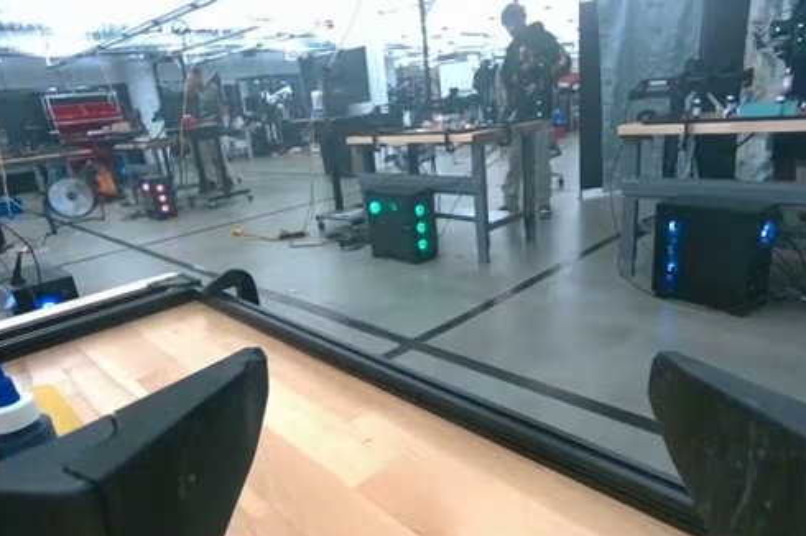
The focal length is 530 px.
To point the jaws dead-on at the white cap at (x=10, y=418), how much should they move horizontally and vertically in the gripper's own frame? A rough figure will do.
256mm left, 127mm down
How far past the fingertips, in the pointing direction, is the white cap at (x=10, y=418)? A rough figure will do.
177mm
